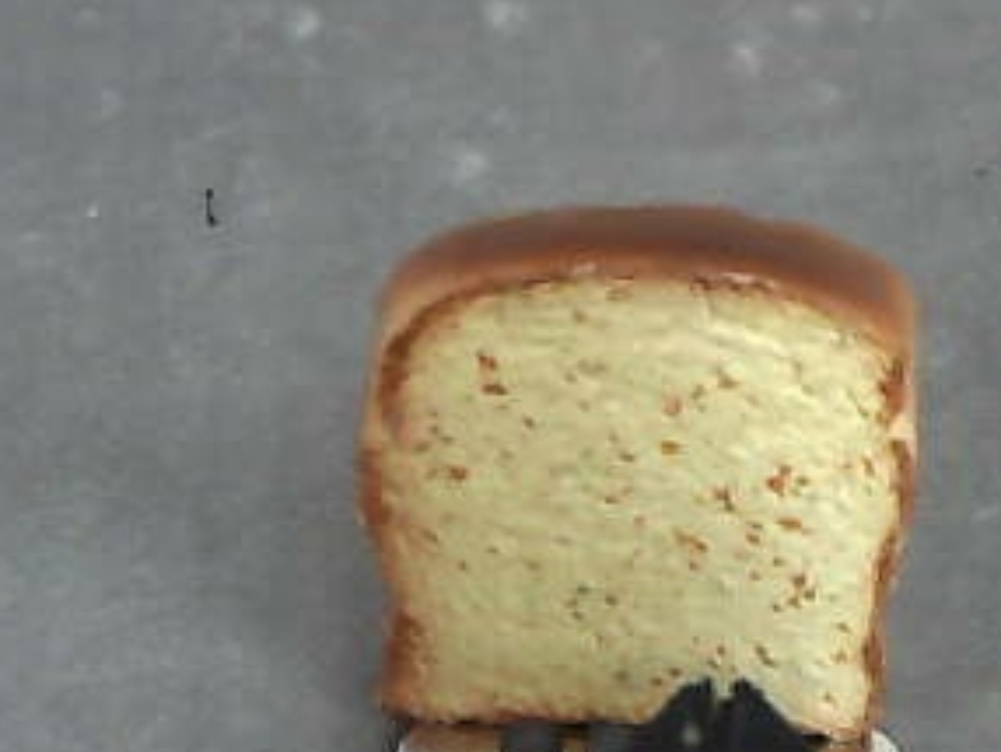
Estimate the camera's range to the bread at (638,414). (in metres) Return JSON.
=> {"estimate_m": 0.295}
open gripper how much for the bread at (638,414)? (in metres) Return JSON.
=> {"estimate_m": 0.106}
